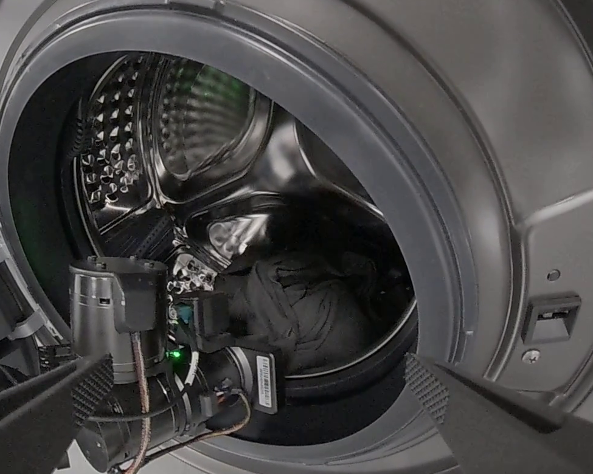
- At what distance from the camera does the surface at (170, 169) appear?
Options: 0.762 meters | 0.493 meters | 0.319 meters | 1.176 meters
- 0.493 meters
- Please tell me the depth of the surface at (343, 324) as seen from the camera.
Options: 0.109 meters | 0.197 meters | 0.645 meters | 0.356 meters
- 0.356 meters
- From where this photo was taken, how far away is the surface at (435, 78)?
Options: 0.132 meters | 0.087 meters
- 0.087 meters
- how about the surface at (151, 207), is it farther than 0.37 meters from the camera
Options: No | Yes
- Yes
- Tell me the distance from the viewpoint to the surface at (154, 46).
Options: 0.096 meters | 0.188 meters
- 0.096 meters
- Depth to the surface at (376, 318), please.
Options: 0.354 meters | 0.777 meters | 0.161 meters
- 0.354 meters
